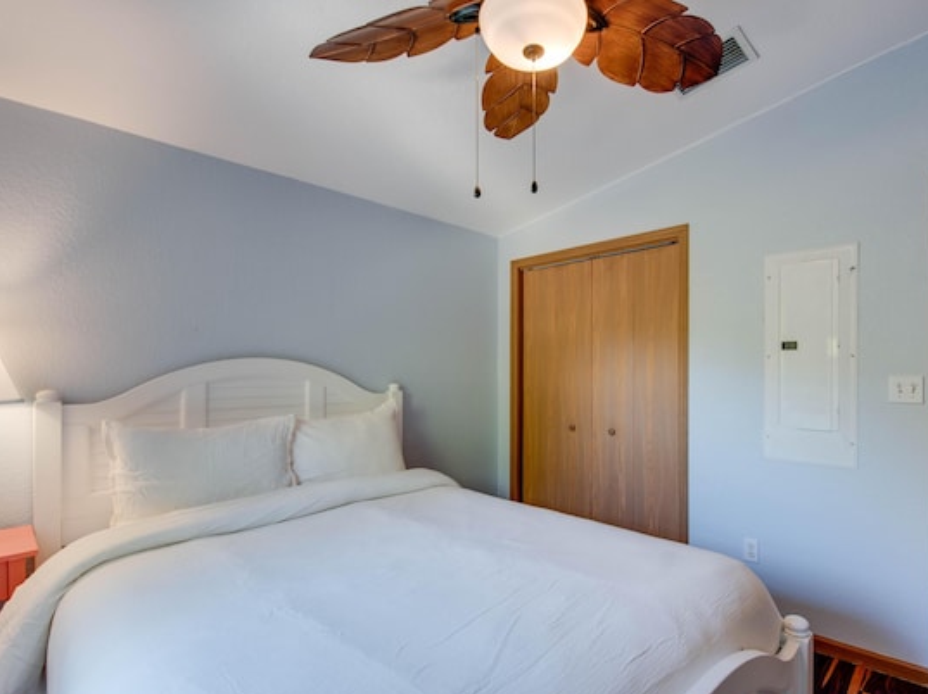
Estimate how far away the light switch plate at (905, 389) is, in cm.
193.6
